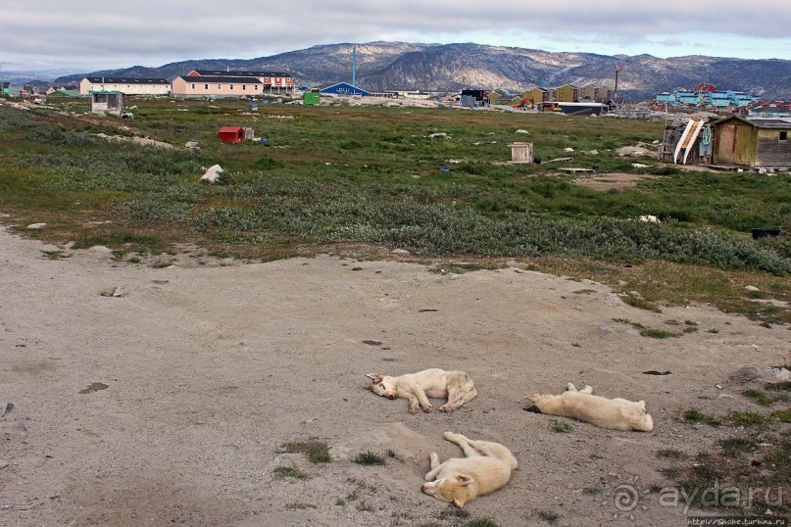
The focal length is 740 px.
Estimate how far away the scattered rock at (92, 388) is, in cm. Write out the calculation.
Edge pixels: (79, 392), (108, 384)
Physical size ≈ 34.0 cm
Apparent size = √((108 - 79)² + (392 - 384)²) = 30 px
Depth = focal length · physical size / apparent size = 740 · 34.0 / 30 = 838.7 cm
